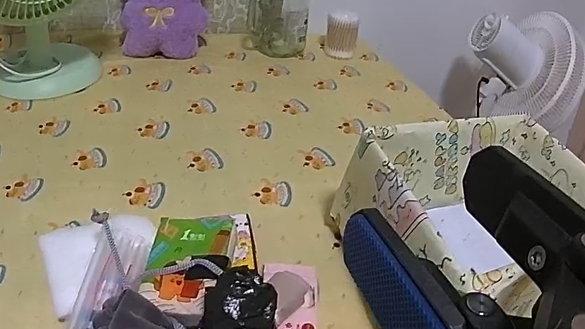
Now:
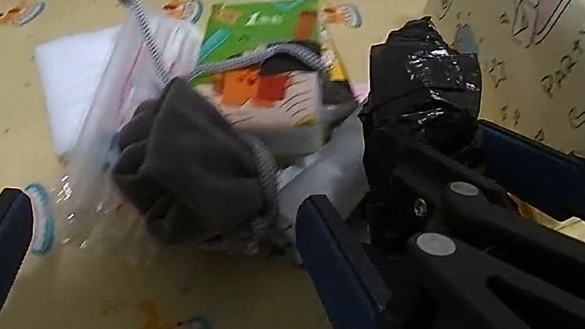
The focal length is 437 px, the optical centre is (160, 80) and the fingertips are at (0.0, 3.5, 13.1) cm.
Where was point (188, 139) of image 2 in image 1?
out of view
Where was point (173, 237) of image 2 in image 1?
out of view
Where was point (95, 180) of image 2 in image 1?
out of view
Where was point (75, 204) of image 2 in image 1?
out of view
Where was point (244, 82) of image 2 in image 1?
[174, 283]
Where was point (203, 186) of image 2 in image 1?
out of view
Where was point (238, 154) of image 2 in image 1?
out of view
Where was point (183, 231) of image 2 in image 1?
out of view
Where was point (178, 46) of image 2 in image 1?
[135, 251]
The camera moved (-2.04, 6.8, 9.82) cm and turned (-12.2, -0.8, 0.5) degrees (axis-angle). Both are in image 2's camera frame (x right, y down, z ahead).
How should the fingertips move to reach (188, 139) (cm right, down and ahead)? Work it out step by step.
Match in image 1: out of view, so can't triangulate
Depth by eye ≈ 12.6 cm
Right of the camera = (x - centre x) × depth / focal length = (188 - 160) × 12.6 / 437 = 0.8 cm
Down from the camera = (y - centre y) × depth / focal length = (139 - 80) × 12.6 / 437 = 1.7 cm
From the fingertips = (right, down, depth) - fingertips = (0.8, 1.7, 12.6) - (0.0, 3.5, 13.1) = (0.8, -1.8, -0.5) cm
Is that point where the fingertips would close? no
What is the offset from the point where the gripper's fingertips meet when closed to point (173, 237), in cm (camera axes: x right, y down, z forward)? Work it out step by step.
Match in image 1: out of view, so can't triangulate
Depth by eye ≈ 11.8 cm
Right of the camera ≈ 0.4 cm
Down from the camera ≈ 4.4 cm
From the fingertips = (right, down, depth) - fingertips = (0.4, 4.4, 11.8) - (0.0, 3.5, 13.1) = (0.4, 0.9, -1.3) cm
Is that point where the fingertips would close? yes
